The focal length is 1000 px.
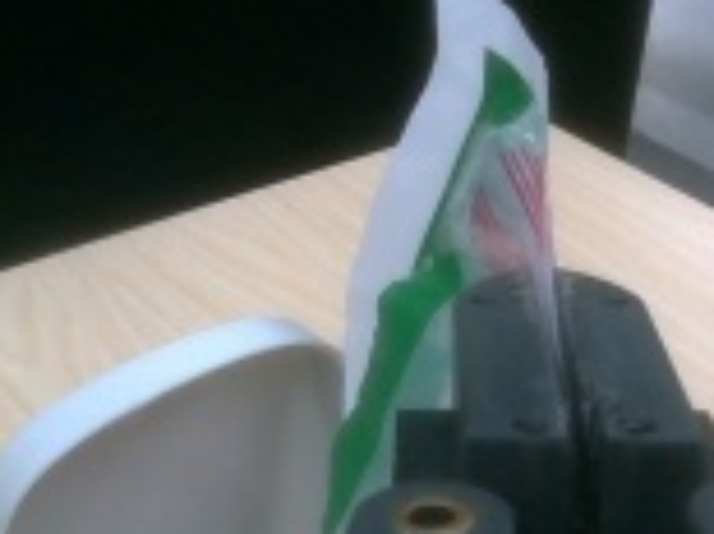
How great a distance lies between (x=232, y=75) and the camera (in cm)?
102.7

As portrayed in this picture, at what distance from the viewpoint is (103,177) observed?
3.180 ft

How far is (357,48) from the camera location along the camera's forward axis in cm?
113.1

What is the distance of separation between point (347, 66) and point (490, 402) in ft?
3.513

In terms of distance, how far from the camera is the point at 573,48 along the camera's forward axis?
56.15 inches

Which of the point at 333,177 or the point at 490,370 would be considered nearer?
the point at 490,370

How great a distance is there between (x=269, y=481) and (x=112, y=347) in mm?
284

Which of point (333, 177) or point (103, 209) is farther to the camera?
point (103, 209)

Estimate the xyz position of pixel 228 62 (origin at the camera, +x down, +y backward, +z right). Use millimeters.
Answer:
(-204, -1015, -125)

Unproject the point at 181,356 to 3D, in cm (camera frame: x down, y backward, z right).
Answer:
(1.5, -16.5, -2.8)

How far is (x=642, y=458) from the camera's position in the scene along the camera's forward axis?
78mm

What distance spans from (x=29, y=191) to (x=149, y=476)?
80.3 centimetres

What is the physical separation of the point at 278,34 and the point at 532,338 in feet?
3.240

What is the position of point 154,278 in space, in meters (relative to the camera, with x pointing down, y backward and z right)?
(0.006, -0.505, -0.099)

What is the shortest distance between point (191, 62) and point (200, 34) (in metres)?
0.028

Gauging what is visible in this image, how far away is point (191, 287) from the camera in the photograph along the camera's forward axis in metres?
0.497

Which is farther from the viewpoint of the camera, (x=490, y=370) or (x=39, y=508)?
(x=39, y=508)

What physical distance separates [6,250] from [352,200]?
18.97 inches

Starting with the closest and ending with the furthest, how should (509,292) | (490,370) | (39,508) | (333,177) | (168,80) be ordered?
(490,370), (509,292), (39,508), (333,177), (168,80)

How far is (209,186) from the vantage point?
3.459 ft

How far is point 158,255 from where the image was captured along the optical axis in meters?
0.521

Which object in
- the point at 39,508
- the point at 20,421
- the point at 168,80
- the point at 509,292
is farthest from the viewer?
the point at 168,80

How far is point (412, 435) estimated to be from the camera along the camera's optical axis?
8.7 centimetres
